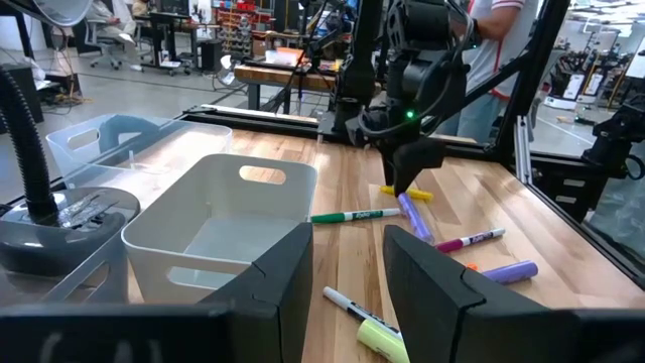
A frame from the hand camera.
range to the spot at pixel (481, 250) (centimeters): 41.9
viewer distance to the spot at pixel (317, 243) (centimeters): 39.4
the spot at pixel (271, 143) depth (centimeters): 69.4
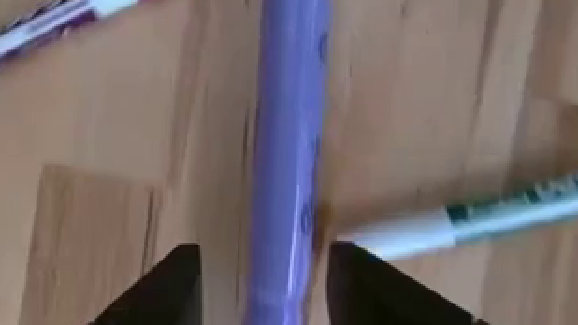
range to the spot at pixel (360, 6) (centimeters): 17.2
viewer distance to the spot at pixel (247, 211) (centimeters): 17.5
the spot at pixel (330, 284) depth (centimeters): 10.4
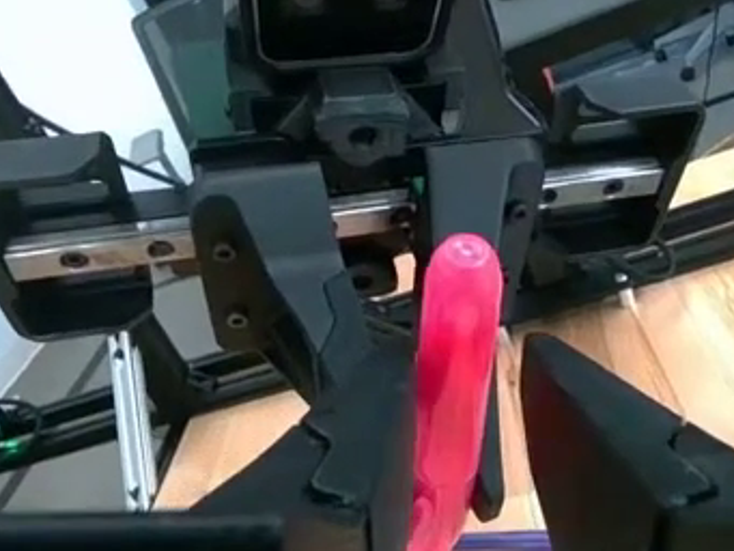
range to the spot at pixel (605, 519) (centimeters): 7.1
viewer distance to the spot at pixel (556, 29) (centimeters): 82.5
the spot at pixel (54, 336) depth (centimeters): 19.0
